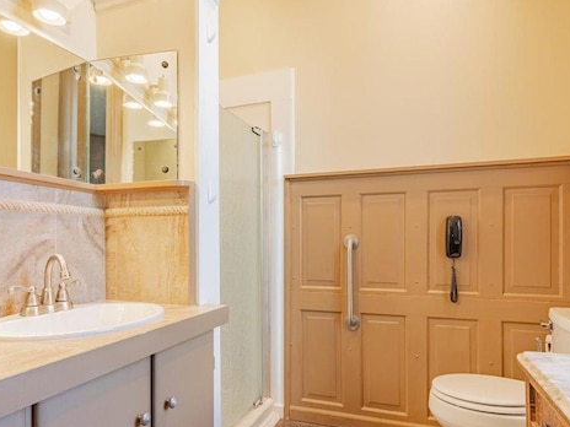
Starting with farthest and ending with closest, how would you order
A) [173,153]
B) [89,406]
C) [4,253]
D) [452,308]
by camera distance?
[452,308]
[173,153]
[4,253]
[89,406]

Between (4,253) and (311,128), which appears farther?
(311,128)

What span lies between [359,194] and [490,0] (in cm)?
122

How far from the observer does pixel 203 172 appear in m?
1.51

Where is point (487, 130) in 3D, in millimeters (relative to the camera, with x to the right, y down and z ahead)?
(1067, -439, 2191)

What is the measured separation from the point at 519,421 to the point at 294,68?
2.10 metres

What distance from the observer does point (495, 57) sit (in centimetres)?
219

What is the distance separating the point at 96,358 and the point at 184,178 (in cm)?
79

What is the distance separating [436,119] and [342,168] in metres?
0.57

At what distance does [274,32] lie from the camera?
8.33 feet

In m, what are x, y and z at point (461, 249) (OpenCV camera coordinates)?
(0.91, 0.19, 2.13)

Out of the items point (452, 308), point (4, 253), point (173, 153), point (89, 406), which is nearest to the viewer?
point (89, 406)

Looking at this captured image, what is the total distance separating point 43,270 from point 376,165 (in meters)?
1.76

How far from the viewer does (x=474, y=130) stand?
2210 mm

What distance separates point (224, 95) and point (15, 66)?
1.46m

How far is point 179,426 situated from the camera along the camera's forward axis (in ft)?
3.80

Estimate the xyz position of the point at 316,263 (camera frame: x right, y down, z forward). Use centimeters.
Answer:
(18, 30, 238)

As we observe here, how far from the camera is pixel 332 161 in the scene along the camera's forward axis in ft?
7.92

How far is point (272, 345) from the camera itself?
2.39 m

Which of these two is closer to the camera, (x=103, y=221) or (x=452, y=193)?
(x=103, y=221)

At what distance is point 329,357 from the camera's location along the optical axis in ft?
7.65

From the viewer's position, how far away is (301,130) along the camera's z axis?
97.4 inches

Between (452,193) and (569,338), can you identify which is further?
(452,193)
